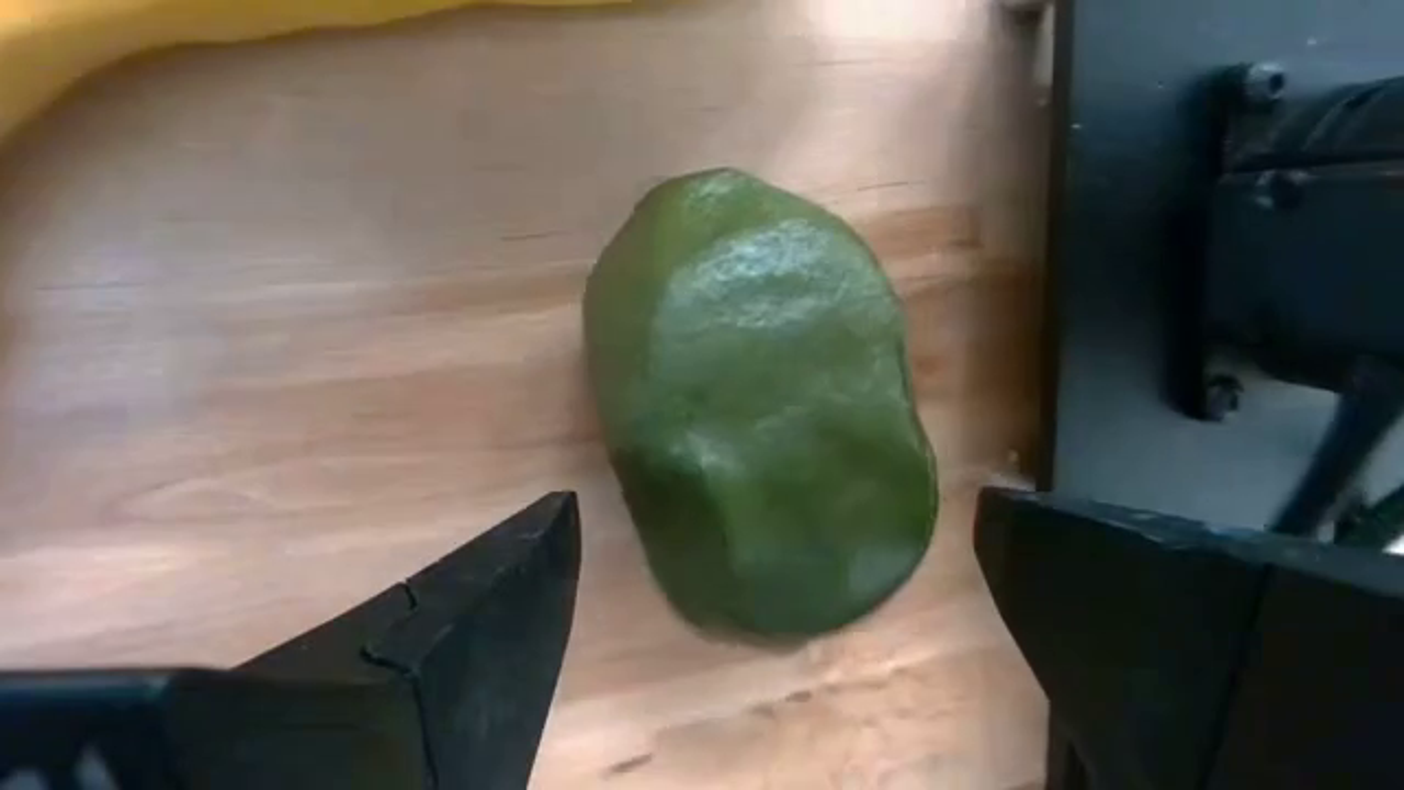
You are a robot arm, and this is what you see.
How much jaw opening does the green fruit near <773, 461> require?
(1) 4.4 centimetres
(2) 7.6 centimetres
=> 1
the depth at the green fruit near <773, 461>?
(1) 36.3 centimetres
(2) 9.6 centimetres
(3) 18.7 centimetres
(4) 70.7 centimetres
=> 2
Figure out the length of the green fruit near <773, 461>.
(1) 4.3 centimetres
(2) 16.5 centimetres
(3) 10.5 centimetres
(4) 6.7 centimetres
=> 4
